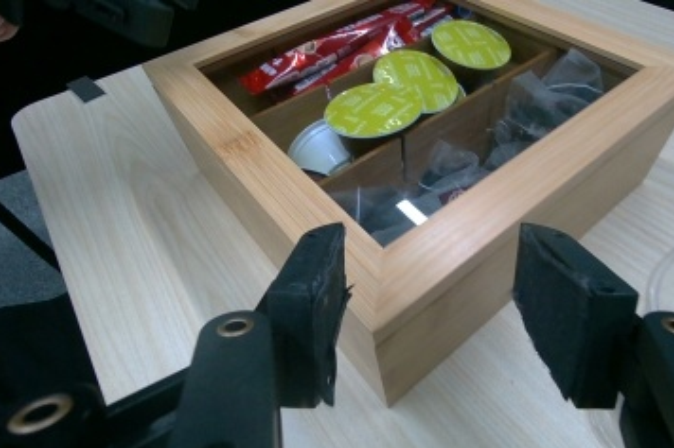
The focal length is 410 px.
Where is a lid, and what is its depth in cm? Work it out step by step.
Position in the image: (470, 42)
Edges: (432, 32), (508, 57)
Size in the image = √((508 - 432)² + (57 - 32)²) = 80 px
Actual size ≈ 5.2 cm
Distance from the camera = focal length × actual size / size in the image = 410 × 5.2 / 80 = 26.6 cm
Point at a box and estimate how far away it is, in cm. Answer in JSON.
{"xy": [432, 280], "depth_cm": 14.3}
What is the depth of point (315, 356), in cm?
7.2
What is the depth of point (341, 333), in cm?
18.1
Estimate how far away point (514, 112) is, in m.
0.233
